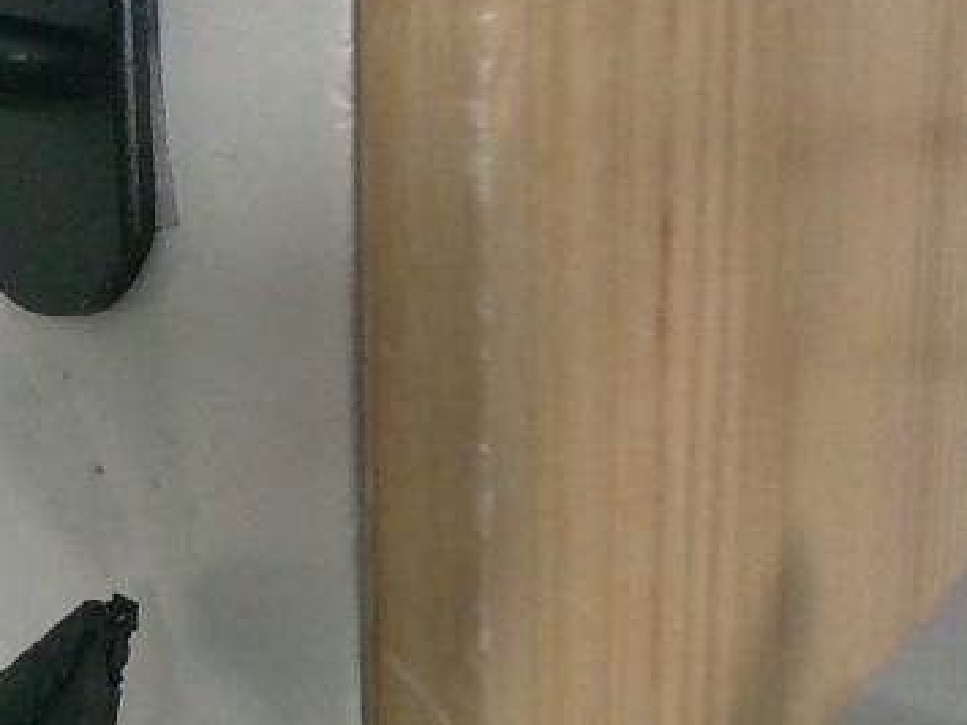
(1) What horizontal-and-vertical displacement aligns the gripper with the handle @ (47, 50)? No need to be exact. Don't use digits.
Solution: left by forty-two millimetres and up by forty-seven millimetres
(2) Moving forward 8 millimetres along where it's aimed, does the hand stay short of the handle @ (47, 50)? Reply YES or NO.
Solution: YES
